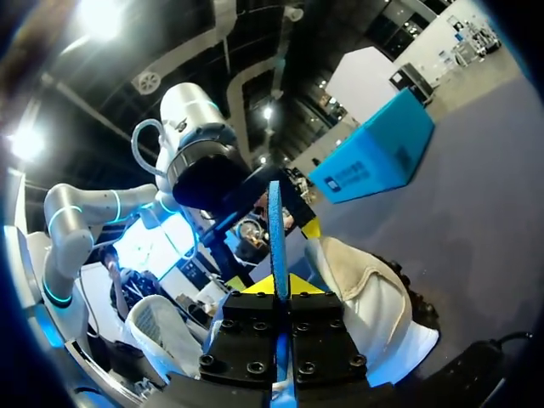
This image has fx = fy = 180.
Which is the more faraway one, the spot at 209,147 or the shoe at 365,289?
Answer: spot at 209,147
Depth estimate for the spot at 246,87, please. Give it in meters. No need to be exact. Leave out the unit.
Answer: 5.4
Please tell me the depth of the spot at 204,291 as seen from the camera. Give it in meters. No need to be exact. Leave out the unit.
Answer: 3.7
I'm checking: the spot at 151,207 further than 0.81 m from the camera?
Answer: No
Check whether the distance from the camera to the spot at 235,95 is below 9 m.
Answer: Yes
